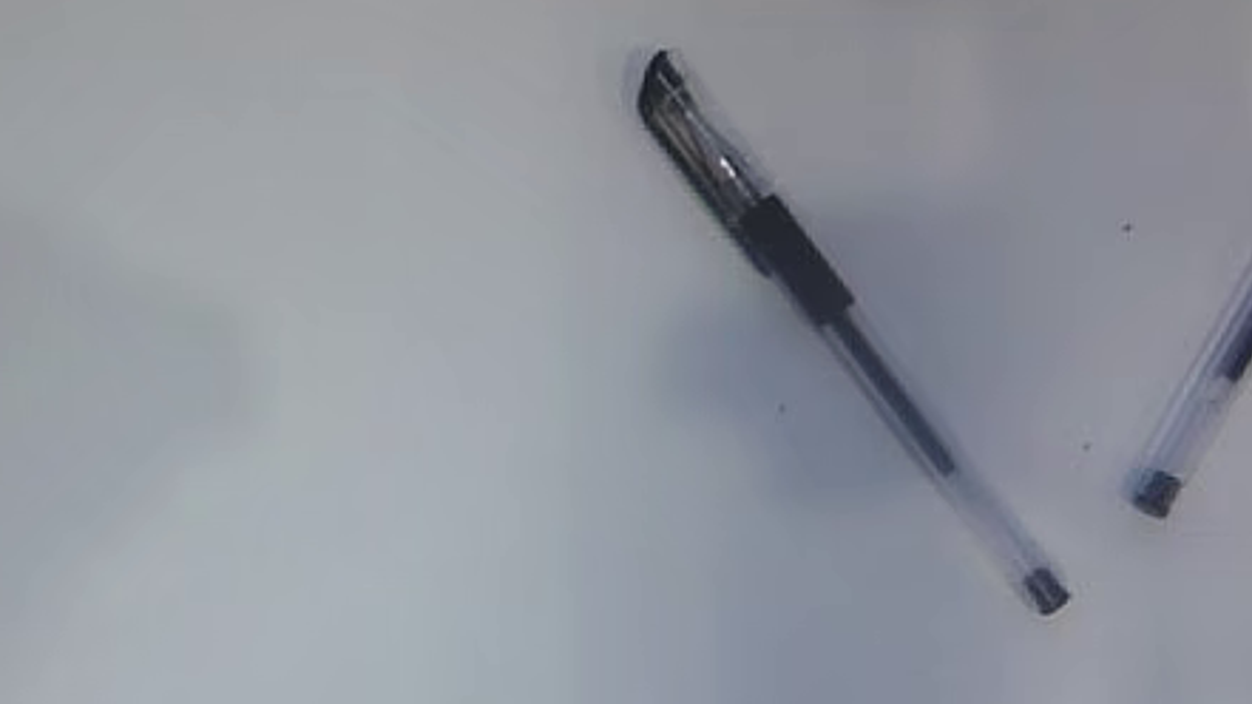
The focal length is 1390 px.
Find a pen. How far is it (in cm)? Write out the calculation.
Pixel: (714, 163)
Opposite edges: (645, 70), (1051, 611)
Span in pixels = √((1051 − 645)² + (611 − 70)²) = 676 px
Physical span ≈ 15.1 cm
Depth = focal length × physical span ÷ span in pixels = 1390 × 15.1 ÷ 676 = 31.0 cm
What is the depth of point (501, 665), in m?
0.302
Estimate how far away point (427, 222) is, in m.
0.302
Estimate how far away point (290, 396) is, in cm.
29.6
